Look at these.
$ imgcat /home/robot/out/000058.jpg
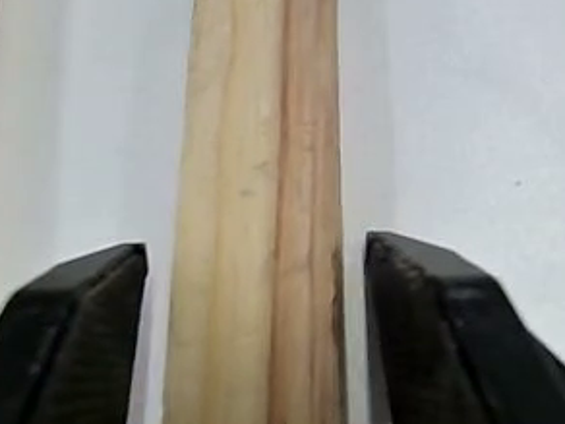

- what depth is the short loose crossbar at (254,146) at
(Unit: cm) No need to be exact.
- Around 10 cm.
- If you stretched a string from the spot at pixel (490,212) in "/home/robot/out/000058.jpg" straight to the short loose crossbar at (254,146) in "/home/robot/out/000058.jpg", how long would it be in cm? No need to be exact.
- Around 4 cm.
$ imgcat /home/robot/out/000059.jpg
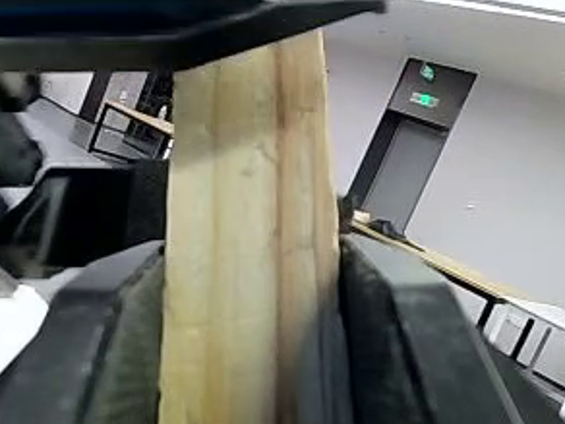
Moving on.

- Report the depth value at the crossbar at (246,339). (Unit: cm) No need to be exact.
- Around 8 cm.
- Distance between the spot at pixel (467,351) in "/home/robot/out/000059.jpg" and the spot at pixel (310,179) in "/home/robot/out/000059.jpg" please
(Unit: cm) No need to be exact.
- Around 4 cm.
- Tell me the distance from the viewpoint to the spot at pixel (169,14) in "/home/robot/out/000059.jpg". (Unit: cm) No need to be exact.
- Around 8 cm.
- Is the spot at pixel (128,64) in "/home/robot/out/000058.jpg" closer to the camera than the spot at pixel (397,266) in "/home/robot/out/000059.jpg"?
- No.
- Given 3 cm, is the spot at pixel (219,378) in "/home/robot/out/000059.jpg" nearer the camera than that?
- No.
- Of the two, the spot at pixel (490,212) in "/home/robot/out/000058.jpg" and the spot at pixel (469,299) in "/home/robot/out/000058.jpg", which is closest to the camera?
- The spot at pixel (469,299) in "/home/robot/out/000058.jpg".
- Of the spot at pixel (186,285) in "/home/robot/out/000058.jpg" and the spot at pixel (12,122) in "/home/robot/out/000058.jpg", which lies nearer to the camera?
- The spot at pixel (186,285) in "/home/robot/out/000058.jpg".
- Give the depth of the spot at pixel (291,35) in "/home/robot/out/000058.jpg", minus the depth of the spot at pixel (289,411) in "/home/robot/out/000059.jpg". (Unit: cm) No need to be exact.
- 2 cm.
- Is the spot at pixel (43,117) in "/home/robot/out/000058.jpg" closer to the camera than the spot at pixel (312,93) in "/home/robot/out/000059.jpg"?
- No.
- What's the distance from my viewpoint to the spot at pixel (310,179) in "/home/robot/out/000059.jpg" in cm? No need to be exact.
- Around 9 cm.
